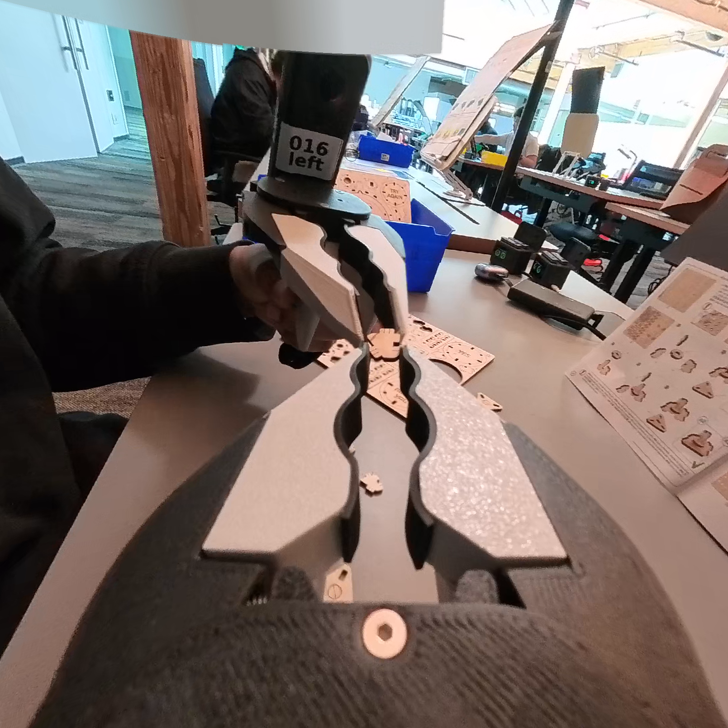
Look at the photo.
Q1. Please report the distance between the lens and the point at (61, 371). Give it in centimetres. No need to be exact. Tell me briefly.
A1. The distance between the lens and the point at (61, 371) is 34 centimetres.

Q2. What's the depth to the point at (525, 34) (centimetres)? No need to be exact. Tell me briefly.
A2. The camera sees the point at (525, 34) at a depth of 116 centimetres.

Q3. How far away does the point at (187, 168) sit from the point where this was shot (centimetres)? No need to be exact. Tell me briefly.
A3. The range from the camera to the point at (187, 168) is 172 centimetres.

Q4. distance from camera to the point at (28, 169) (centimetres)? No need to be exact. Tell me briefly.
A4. The camera sees the point at (28, 169) at a depth of 351 centimetres.

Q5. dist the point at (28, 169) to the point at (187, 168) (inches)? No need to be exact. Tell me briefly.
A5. The distance separating the point at (28, 169) and the point at (187, 168) is roughly 115 inches.

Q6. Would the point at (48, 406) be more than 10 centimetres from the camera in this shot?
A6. Yes

